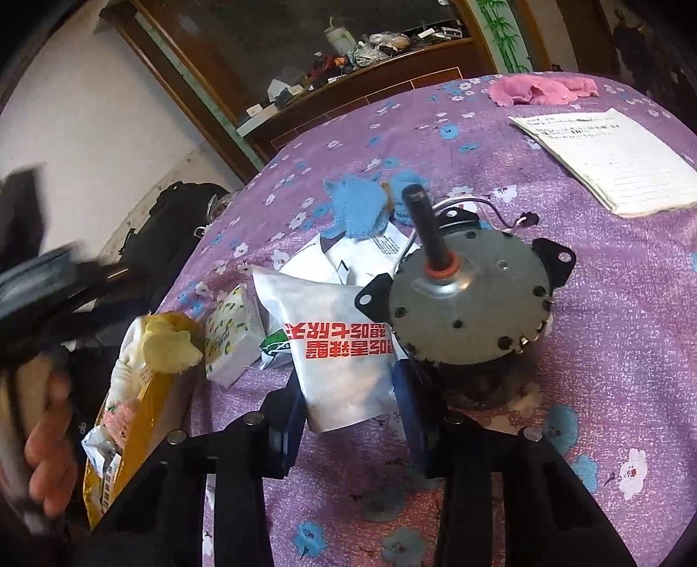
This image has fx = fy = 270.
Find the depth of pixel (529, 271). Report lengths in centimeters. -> 7.2 cm.
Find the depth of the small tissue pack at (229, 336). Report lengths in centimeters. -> 17.7 cm.
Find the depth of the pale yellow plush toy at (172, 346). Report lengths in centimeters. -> 19.0 cm.
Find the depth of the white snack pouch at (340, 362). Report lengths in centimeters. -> 10.4 cm.
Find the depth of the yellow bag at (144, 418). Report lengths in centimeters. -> 15.1 cm.
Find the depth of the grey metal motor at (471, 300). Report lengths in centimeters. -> 7.7 cm.
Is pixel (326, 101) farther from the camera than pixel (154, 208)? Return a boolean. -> False
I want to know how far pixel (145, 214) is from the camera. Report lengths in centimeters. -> 110.0 cm.
